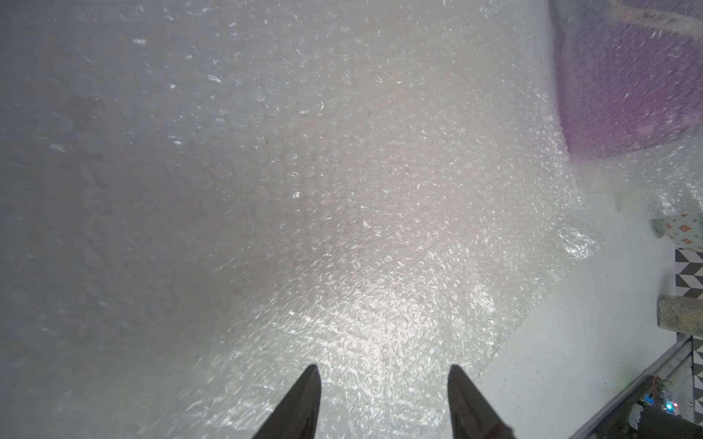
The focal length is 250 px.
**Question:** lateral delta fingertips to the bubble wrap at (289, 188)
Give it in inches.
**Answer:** Left by 1.7 inches

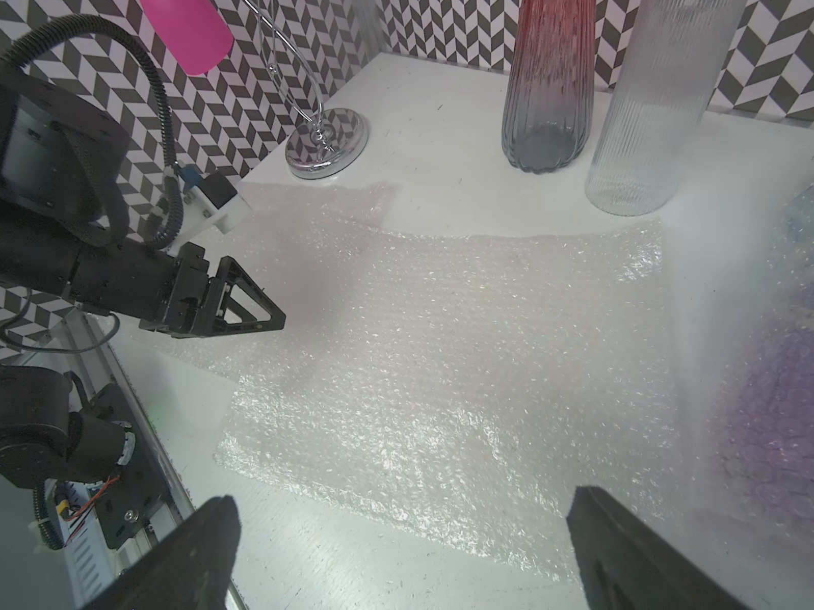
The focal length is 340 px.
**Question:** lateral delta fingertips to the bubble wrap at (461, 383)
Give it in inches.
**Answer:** Right by 3.3 inches

